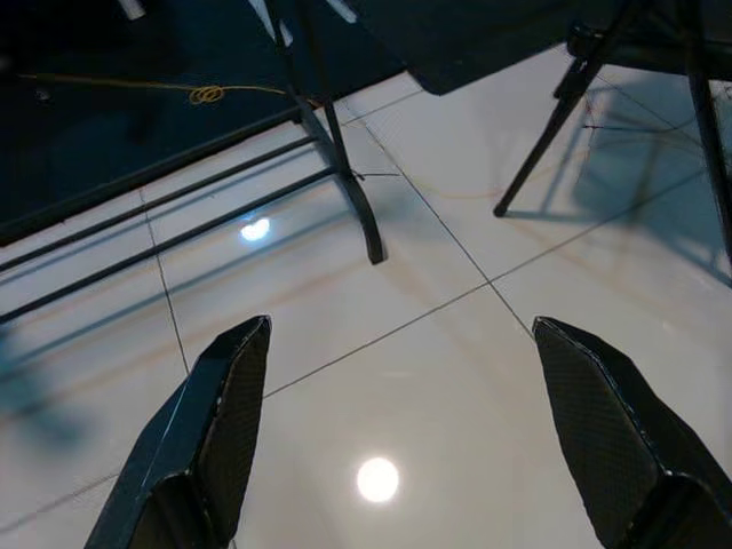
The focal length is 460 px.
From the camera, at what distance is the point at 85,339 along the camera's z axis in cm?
91.8

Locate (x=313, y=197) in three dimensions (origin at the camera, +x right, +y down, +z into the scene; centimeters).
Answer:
(-11.7, -15.5, 104.5)

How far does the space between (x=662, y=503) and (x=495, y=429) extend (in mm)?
710

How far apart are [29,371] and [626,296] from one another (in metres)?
1.127

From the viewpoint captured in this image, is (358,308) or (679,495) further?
(358,308)

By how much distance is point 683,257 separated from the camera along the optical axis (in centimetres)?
84.3

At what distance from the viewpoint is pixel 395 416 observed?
0.756m

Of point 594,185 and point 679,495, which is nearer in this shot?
point 679,495

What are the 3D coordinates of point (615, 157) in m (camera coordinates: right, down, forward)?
(0.531, -0.231, 0.983)

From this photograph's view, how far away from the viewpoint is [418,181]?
1028 mm

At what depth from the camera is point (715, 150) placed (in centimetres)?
70.9

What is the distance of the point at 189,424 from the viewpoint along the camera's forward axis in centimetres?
7.4

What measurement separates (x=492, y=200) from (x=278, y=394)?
0.572m

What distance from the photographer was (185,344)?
87.7 cm

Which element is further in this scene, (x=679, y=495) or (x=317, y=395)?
(x=317, y=395)

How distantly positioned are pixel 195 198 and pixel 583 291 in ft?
2.823

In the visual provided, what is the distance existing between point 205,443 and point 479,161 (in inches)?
40.74

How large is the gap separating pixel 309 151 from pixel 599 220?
66.2 centimetres

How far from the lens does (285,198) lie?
1.058 m

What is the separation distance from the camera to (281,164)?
1116 millimetres

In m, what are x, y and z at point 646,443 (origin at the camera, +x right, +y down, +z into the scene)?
(0.043, 0.027, 0.071)
